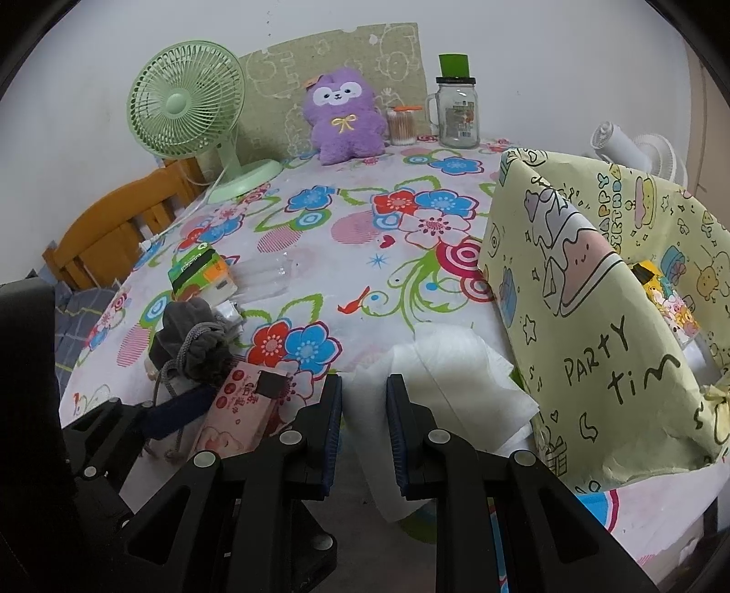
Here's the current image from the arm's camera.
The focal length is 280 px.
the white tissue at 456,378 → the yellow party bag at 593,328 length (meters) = 0.073
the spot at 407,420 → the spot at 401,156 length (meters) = 0.451
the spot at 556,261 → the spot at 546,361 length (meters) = 0.041
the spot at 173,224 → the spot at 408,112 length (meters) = 0.491
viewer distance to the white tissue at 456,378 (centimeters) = 12.6
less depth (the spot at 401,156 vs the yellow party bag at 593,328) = yellow party bag at 593,328
